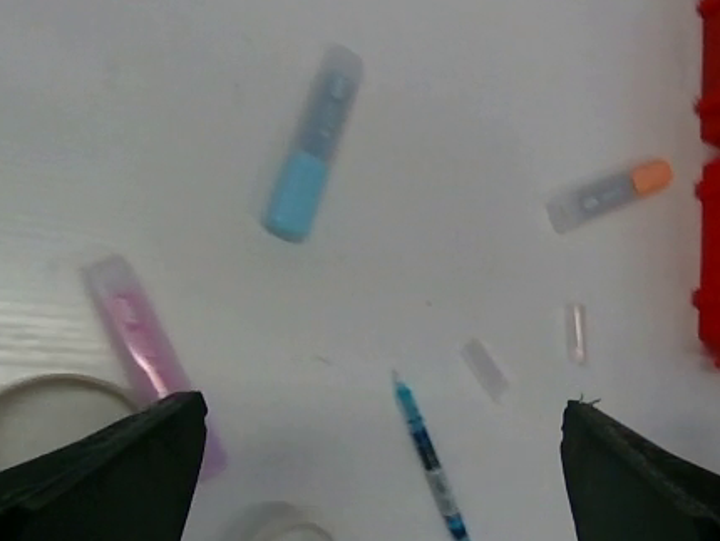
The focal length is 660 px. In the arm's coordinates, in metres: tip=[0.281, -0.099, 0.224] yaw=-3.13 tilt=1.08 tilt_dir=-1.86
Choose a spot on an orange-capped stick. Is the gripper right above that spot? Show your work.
Orange-capped stick: at (578, 206)
Spot straight below the gripper: (194, 414)
Gap right in the image ≈ 0.248 m
Gap up in the image ≈ 0.143 m
Image right, in the arm's axes = (cos(yaw), sin(yaw)) = (cos(-3.13), sin(-3.13)) = (-1.000, -0.012)
Image up, in the arm's axes = (-sin(yaw), cos(yaw)) = (0.012, -1.000)
Move = gap right × image right + gap up × image up = 0.248 × (-1.000, -0.012) + 0.143 × (0.012, -1.000) = (-0.246, -0.146) m
Target = tip + move = (0.281, -0.099) + (-0.246, -0.146) = (0.035, -0.245) m
Distance to move = √((-0.246)² + (-0.146)²) = 0.286 m
Lined up (within 0.02 m)? 0.286 ≥ 0.02, so no
